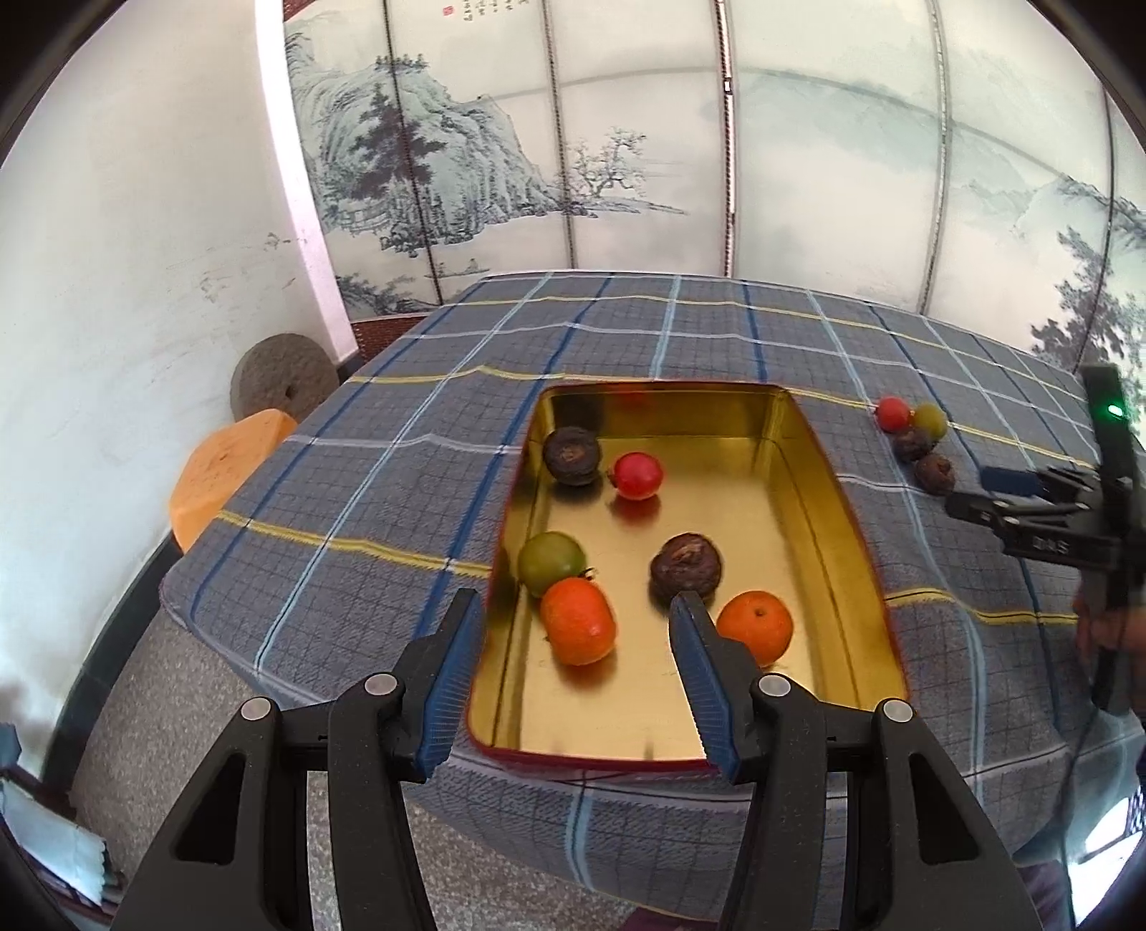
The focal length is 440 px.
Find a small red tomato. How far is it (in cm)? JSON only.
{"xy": [634, 473], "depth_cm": 26.5}
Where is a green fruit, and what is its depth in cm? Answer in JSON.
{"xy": [551, 557], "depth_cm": 21.4}
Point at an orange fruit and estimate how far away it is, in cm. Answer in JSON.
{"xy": [579, 621], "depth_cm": 18.4}
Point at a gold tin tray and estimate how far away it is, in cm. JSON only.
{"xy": [750, 480], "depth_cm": 28.6}
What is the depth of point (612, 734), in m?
0.178
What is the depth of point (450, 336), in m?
0.515
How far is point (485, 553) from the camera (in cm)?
26.3
